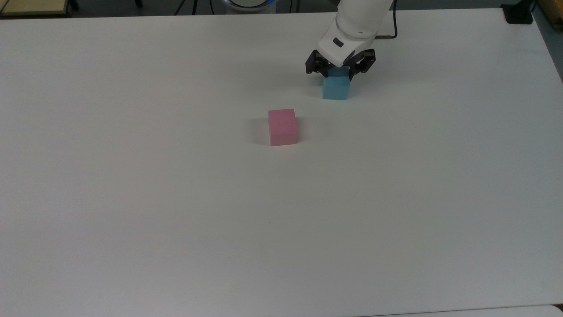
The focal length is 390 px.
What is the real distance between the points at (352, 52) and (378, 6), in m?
0.109
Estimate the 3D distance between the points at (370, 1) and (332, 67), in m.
0.242
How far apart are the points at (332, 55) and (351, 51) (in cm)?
3.7
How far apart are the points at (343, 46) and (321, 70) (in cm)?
17.0
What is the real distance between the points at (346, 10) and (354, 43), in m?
0.071
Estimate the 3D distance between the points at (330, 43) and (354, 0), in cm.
10.6
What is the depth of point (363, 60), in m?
0.919
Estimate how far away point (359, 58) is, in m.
0.836
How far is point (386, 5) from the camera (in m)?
0.674
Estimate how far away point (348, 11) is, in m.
0.700
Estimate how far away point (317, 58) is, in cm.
86.7
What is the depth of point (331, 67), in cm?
89.1
